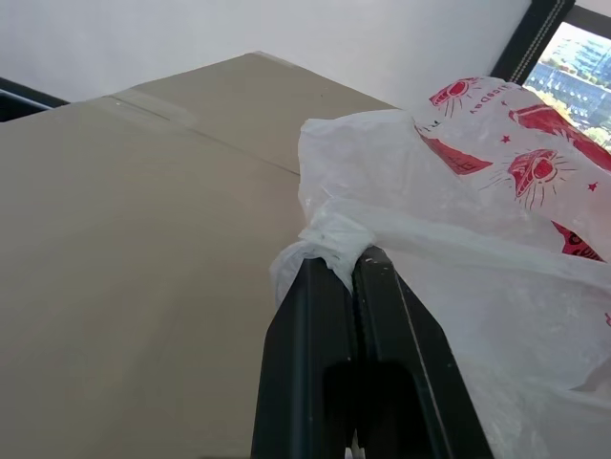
Query: Along the camera's depth axis, how much farther is point (533, 51) than point (285, 321)? A rough figure will do.
Result: The depth offset of point (533, 51) relative to point (285, 321) is 630 millimetres.
Query: Along the camera's depth axis, how much farther is point (174, 131) than point (227, 201)? A rough figure will do.
Result: The depth offset of point (174, 131) relative to point (227, 201) is 53 millimetres.
Query: Along the camera's depth axis, how much farther is point (185, 76) than point (403, 327)? A rough figure will do.
Result: The depth offset of point (185, 76) relative to point (403, 327) is 306 millimetres.
Query: If I drew a straight line from point (185, 76) to point (119, 134), how long would it be? A rough figure will do.
Result: Straight-line distance, point (185, 76) to point (119, 134): 154 millimetres.
Query: What distance is there between point (285, 321) and point (174, 131)? A rough figure will do.
Result: Straight-line distance, point (285, 321) to point (174, 131): 245 millimetres.
Query: Would you say point (119, 134) lies more than 100 millimetres from where the camera is?
Result: Yes.
